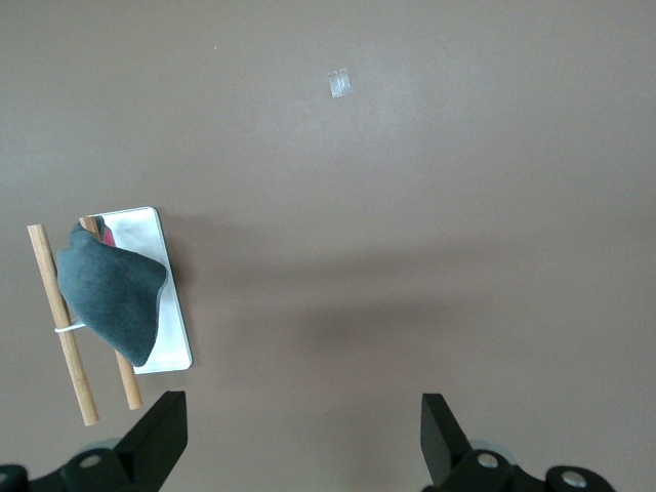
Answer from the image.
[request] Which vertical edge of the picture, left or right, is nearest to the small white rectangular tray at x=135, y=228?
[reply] Left
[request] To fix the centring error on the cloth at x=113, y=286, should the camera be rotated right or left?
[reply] Left
